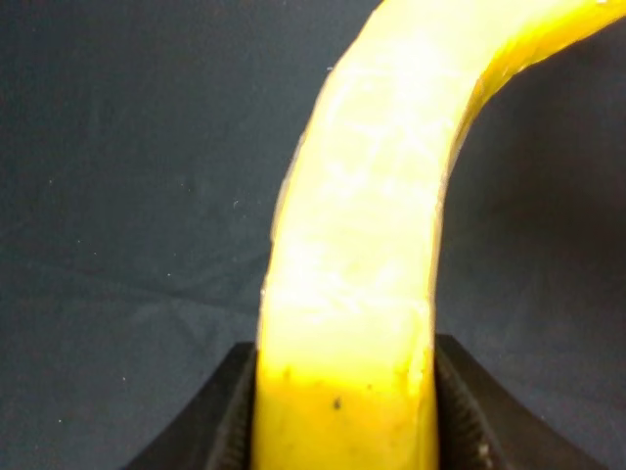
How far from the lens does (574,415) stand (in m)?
0.316

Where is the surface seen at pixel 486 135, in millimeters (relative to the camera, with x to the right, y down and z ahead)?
(101, -62, 357)

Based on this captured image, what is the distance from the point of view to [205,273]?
356 mm

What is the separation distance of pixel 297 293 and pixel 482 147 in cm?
28.8

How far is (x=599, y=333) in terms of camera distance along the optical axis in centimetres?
32.4

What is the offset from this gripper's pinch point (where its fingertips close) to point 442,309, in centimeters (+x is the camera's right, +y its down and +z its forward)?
(6.7, 1.0, 21.2)

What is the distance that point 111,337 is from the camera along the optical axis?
1.156 feet

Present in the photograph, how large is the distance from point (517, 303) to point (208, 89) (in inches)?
9.08

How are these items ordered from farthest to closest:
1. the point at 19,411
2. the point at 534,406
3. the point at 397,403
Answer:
the point at 19,411
the point at 534,406
the point at 397,403

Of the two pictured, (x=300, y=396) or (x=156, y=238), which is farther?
(x=156, y=238)

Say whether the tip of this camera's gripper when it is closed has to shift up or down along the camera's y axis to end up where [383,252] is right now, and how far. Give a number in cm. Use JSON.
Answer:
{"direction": "up", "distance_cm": 2.8}

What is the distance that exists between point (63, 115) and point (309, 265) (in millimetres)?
350

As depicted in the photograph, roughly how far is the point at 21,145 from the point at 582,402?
371 millimetres

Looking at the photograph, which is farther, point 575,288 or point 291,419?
point 575,288

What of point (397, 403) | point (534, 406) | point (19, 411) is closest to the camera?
point (397, 403)

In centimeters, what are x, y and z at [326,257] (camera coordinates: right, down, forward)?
(0.1, 0.3, 9.4)

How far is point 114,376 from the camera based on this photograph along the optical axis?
1.137 feet

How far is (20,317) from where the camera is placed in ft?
1.184

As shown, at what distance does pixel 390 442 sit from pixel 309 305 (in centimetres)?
2.3

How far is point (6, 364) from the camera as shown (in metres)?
0.354

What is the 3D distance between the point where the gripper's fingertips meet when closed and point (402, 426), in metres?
0.036

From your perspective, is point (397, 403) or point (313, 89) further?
point (313, 89)

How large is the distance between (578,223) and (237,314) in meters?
0.203

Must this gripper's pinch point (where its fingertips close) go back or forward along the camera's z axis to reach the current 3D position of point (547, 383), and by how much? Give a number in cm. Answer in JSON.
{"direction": "forward", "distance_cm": 19.7}

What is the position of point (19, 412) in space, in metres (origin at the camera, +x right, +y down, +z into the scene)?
(-0.173, 0.101, 0.346)

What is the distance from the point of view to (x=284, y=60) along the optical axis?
38.4 cm

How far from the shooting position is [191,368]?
0.343 meters
